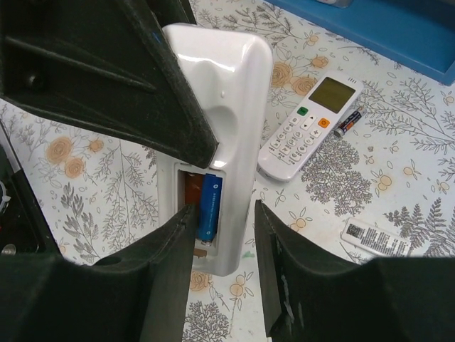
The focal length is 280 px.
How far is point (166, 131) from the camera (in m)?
0.111
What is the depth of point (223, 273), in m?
0.159
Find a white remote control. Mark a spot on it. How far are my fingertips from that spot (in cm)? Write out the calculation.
Where the fingertips would meet: pixel (225, 210), depth ≈ 14.9 cm
White remote control: pixel (302, 132), depth ≈ 29.1 cm
Forward = object depth - fingertip depth = 29.1 - 14.9 = 14.2 cm
Right of the fingertips ≈ 7.9 cm
Down from the fingertips ≈ -6.3 cm
Straight-line distance = √(forward² + right² + down²) = √(14.2² + 7.9² + (-6.3)²) = 17.4 cm
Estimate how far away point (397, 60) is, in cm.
32.0
